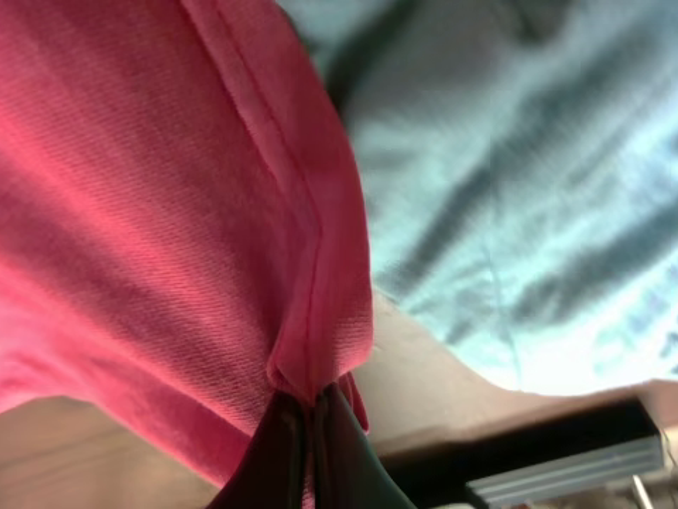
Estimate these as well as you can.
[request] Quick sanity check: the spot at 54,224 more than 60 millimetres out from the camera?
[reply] Yep
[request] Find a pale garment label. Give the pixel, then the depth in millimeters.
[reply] Pale garment label not found
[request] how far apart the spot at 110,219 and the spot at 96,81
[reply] 35 millimetres
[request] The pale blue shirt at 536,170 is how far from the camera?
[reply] 137 millimetres
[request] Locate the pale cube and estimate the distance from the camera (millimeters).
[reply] No pale cube in view
